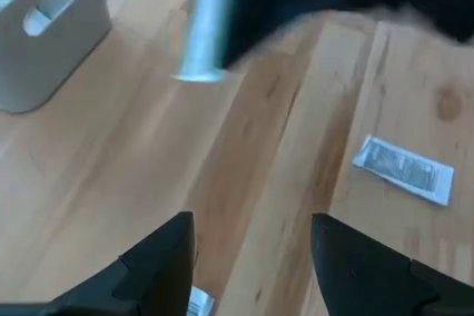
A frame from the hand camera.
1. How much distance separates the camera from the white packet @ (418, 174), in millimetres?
Depth: 244 mm.
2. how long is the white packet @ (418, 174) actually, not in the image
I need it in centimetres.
Maybe 6.3 cm.
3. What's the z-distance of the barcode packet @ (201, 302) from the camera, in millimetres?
It's 206 mm away.
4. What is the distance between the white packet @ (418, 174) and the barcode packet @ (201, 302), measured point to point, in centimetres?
About 16.7 cm.
